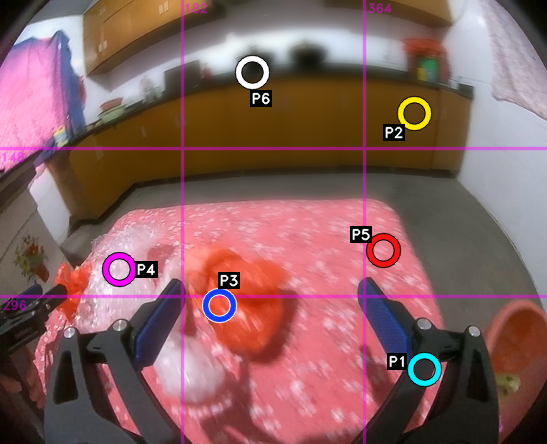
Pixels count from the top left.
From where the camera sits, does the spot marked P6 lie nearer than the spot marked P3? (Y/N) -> N
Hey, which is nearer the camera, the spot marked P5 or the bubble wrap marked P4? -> bubble wrap marked P4
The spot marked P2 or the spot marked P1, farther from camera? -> spot marked P2
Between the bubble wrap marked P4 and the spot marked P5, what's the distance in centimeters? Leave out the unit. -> 30.6
